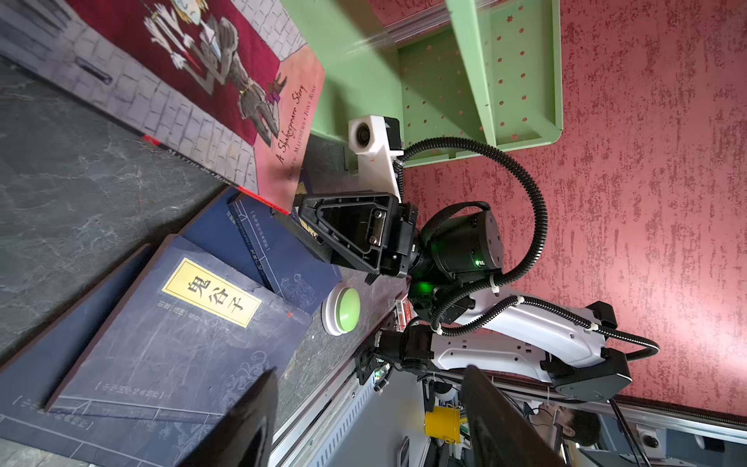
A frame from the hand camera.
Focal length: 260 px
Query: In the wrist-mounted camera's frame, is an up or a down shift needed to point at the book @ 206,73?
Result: up
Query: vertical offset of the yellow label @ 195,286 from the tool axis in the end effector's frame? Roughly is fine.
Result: down 62 mm
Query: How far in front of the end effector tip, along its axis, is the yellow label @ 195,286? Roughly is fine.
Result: approximately 131 mm
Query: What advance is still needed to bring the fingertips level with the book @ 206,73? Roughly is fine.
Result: approximately 106 mm
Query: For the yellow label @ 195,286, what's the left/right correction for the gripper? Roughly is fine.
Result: left 160 mm
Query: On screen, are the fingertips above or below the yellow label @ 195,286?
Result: below
